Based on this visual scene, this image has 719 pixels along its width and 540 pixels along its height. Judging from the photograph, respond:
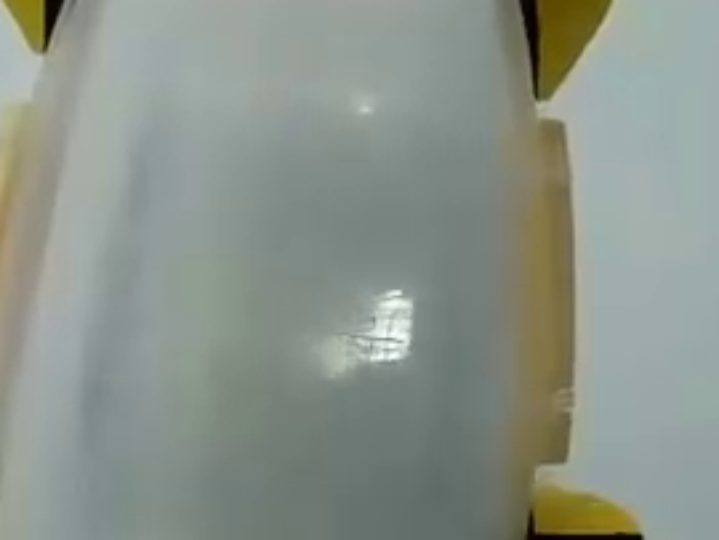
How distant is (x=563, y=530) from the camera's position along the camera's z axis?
8.9cm

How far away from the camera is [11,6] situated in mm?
106

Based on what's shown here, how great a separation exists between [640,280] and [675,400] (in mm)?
41

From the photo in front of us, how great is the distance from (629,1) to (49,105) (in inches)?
8.99

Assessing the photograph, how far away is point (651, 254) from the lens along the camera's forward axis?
173 mm

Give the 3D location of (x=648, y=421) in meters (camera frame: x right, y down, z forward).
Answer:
(0.095, 0.049, 0.160)

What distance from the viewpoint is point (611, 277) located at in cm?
17.1

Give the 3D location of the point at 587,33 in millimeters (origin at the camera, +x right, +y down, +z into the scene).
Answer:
(53, -50, 112)

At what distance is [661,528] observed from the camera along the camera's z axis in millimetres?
152

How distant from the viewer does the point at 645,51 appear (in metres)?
0.194

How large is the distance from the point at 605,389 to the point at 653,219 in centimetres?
6.0

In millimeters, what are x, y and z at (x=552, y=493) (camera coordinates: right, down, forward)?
(40, 44, 103)

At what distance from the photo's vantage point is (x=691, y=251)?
17.4cm

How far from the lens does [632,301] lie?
0.556 ft

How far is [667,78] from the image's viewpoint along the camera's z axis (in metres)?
0.191
